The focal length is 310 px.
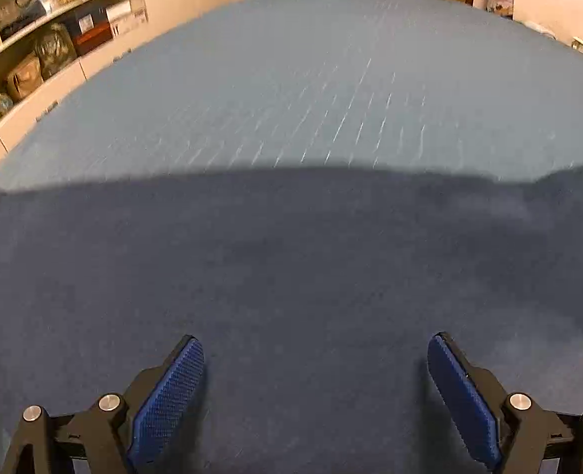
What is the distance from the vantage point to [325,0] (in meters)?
0.674

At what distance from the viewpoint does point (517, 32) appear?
2.015 feet

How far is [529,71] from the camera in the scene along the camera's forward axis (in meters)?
0.352

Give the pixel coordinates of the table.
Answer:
(315, 84)

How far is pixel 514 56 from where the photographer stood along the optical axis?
1.314 ft

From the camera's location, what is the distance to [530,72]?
0.349 m

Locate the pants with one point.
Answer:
(315, 265)
